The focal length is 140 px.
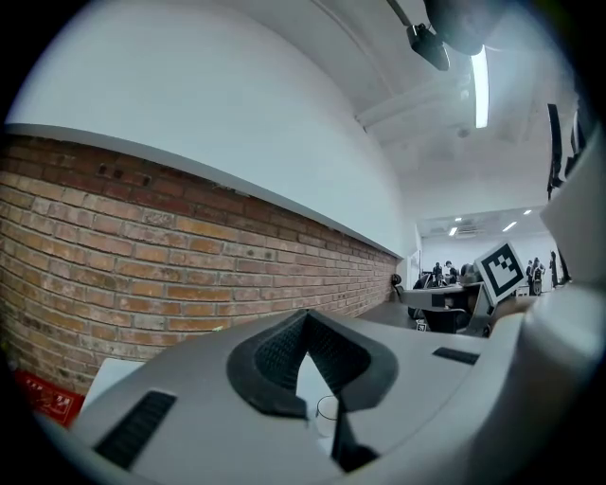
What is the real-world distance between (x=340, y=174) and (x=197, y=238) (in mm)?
829

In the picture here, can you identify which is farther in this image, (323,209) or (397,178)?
(397,178)

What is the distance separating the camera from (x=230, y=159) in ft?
1.294

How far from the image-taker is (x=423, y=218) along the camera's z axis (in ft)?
6.589

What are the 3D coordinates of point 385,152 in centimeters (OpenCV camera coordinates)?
(134.3, -142.6, 188.4)

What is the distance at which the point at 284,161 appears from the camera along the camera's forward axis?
1.781ft

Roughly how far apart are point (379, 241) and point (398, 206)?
4.188 ft

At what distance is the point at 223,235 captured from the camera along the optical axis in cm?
49.9

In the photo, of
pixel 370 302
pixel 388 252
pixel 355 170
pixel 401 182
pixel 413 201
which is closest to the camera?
pixel 355 170

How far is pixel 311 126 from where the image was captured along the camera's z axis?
0.688 meters

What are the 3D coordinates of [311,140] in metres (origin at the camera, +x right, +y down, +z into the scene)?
(0.053, -0.538, 0.675)

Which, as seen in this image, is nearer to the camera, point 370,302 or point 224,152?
point 224,152

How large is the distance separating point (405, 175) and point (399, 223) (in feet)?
3.919

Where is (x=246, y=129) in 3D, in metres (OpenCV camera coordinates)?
(-0.204, -0.412, 0.430)

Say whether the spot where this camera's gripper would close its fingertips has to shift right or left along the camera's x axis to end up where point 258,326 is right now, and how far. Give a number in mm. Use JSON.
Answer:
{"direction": "left", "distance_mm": 36}

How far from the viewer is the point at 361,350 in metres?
0.057

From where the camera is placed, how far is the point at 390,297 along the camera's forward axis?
187.1cm

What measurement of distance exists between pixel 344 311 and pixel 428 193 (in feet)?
8.354

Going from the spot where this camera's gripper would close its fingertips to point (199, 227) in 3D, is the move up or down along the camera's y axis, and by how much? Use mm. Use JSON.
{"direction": "up", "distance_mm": 99}

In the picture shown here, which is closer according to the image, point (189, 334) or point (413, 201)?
point (189, 334)

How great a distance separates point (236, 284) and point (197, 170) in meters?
0.429

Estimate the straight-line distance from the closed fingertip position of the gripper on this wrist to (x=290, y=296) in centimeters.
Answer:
61.9

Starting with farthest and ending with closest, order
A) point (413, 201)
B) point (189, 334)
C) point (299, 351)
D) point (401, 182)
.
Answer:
point (401, 182)
point (413, 201)
point (189, 334)
point (299, 351)

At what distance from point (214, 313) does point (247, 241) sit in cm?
30.7

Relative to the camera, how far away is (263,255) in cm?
60.7

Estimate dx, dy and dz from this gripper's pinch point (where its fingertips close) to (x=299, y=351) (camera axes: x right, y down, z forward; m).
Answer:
(-0.010, 0.029, -0.019)

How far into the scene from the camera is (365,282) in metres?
1.280
